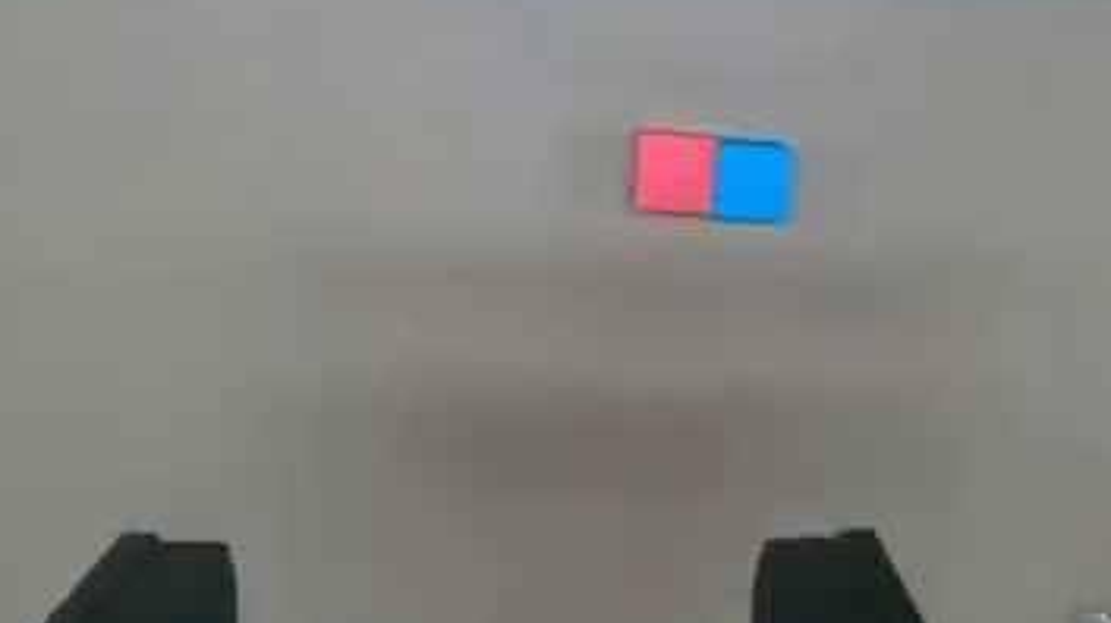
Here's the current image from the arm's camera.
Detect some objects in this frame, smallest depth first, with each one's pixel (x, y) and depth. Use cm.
1. blue cube: [753, 180]; 55.0 cm
2. red cube: [671, 171]; 55.1 cm

